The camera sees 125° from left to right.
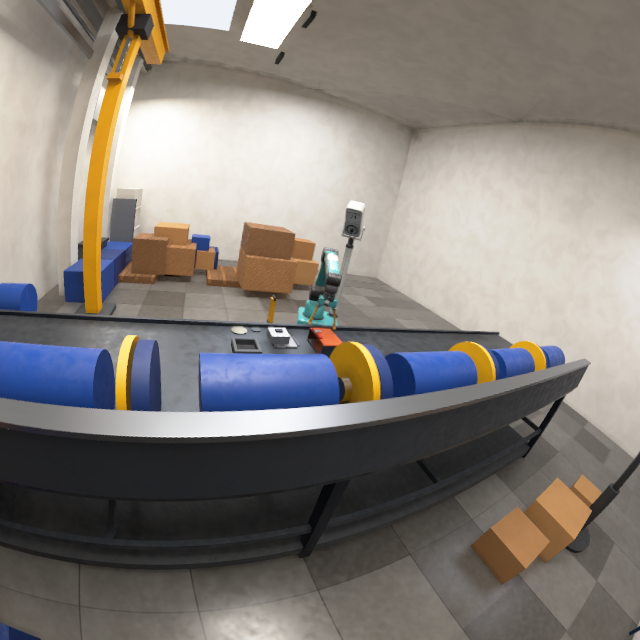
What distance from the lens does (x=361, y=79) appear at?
4.565 metres

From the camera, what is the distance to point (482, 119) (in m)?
4.603

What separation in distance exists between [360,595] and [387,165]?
845.3 cm

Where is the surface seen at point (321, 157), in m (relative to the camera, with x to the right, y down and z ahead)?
(0.037, -3.974, 6.436)

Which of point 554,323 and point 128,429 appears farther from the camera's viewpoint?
point 554,323

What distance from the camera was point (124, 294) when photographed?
11.995 ft

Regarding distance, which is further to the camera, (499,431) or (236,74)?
(236,74)

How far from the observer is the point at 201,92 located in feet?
15.533

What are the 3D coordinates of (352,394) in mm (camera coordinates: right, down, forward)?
(116, 266, 1021)

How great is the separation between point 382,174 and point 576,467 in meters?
7.657

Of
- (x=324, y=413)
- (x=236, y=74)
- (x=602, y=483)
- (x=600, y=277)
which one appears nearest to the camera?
(x=324, y=413)

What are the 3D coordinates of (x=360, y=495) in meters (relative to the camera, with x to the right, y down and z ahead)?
(0.241, 1.043, 1.522)

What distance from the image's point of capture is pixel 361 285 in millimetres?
7163

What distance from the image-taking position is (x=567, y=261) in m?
3.519

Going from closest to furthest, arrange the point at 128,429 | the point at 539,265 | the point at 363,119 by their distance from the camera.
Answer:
the point at 128,429 < the point at 539,265 < the point at 363,119

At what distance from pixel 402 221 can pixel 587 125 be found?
5.360 meters

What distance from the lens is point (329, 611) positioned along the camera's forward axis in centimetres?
92.3

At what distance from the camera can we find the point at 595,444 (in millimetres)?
2446

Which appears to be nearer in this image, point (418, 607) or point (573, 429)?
point (418, 607)

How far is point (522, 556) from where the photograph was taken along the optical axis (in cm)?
101.9

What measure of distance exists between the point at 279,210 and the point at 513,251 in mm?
5211

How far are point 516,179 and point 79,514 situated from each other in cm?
702.3

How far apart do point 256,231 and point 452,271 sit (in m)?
4.203
